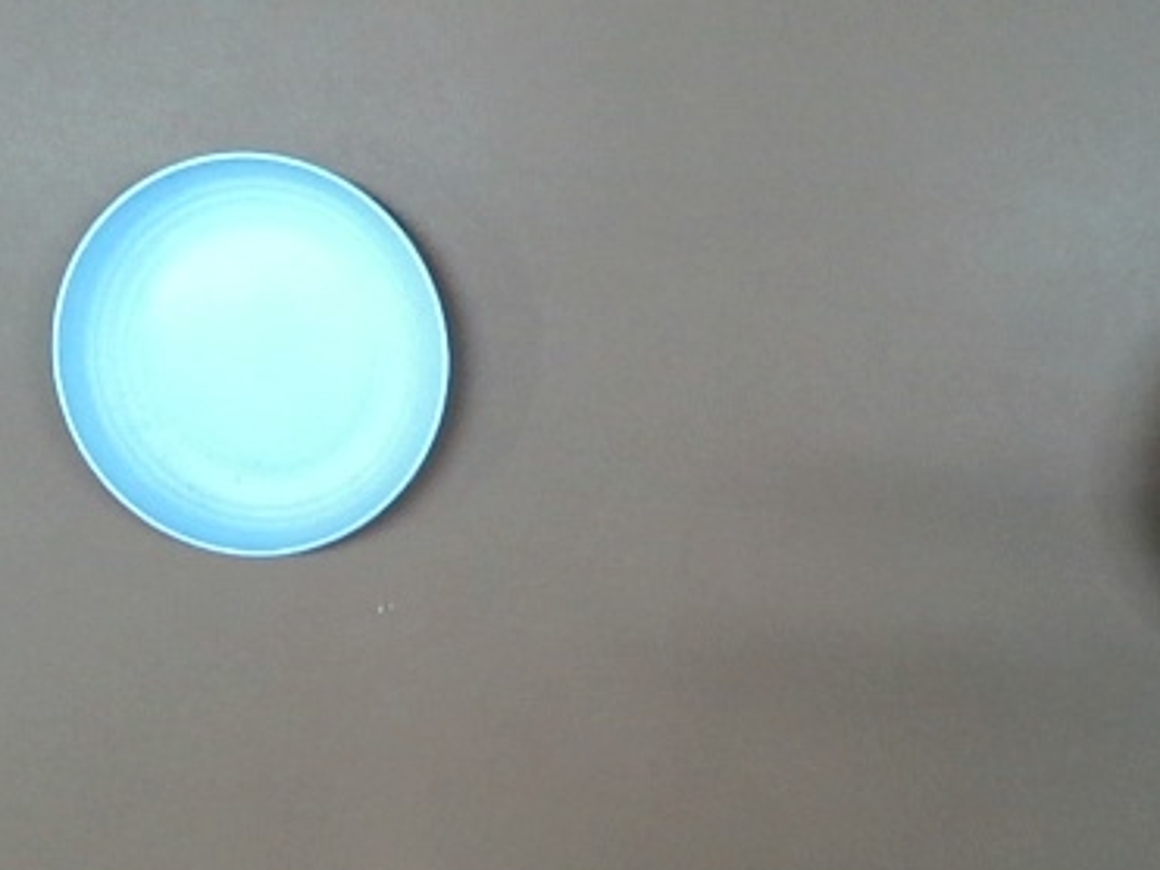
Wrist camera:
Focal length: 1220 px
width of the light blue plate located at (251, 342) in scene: 197 mm
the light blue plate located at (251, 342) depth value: 612 mm
